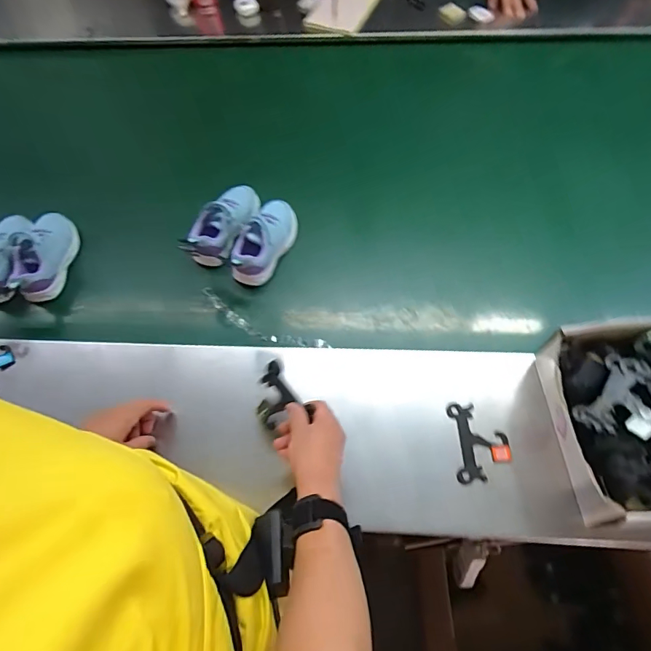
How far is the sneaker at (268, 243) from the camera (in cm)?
71.8
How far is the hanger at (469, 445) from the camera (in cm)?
56.8
